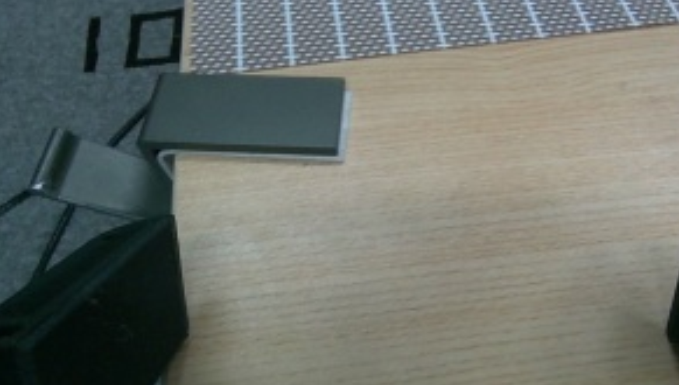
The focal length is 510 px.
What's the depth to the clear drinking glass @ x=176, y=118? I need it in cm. Not in this picture
